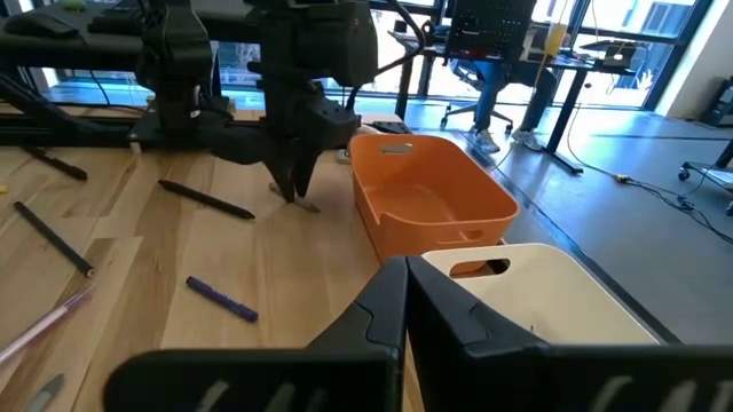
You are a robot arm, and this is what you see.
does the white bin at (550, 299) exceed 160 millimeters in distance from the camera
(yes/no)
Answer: Yes.
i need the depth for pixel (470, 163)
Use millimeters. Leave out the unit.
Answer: 459
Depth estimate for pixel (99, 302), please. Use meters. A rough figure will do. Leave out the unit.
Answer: 0.31
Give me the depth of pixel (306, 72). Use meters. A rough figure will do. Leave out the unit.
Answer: 0.36
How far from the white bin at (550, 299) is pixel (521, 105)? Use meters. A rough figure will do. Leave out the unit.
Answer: 3.53
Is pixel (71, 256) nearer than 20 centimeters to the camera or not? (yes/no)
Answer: No.
